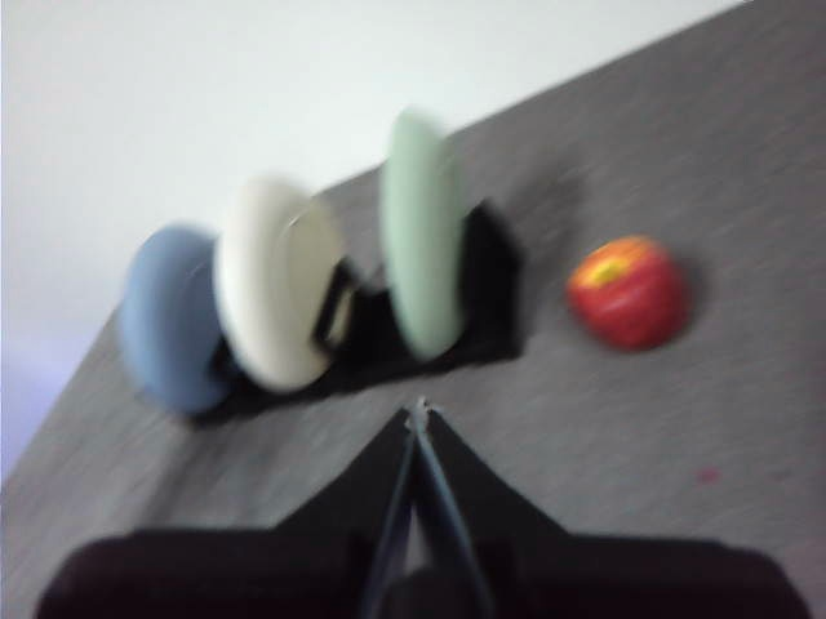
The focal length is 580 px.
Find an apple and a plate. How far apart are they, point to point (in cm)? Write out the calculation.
Apple: pixel (629, 293), depth ≈ 37.4 cm
Plate: pixel (274, 298), depth ≈ 46.9 cm
Offset in the image plane ≈ 25.2 cm
Depth offset = 46.9 - 37.4 = 9.5 cm
Total distance = √(offset in the image plane² + depth offset²) = √(25.2² + 9.5²) = 26.9 cm
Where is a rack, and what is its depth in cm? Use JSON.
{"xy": [376, 328], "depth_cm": 57.7}
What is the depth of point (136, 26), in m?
0.75
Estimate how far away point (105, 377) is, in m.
0.90
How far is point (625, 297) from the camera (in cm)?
37.5
